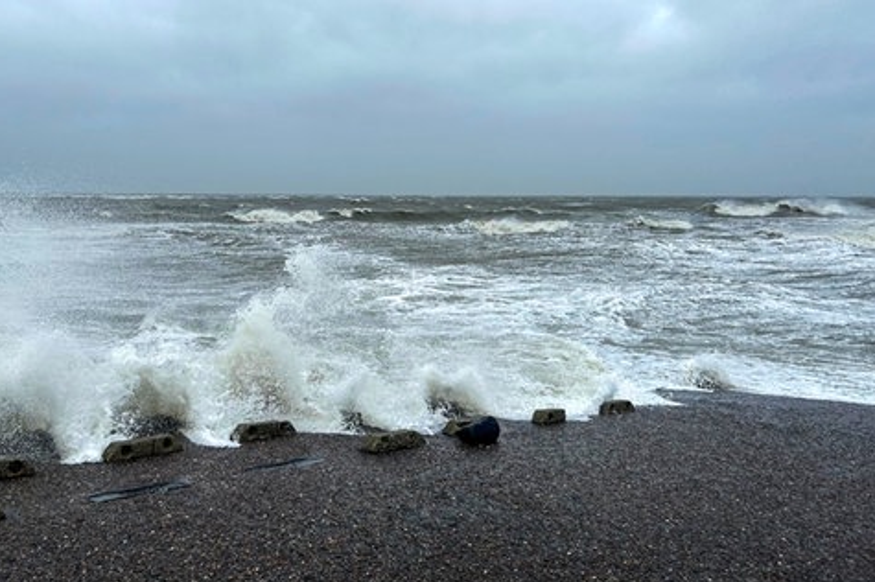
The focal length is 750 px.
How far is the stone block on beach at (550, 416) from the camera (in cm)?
526.6
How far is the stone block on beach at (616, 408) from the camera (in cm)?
560.9
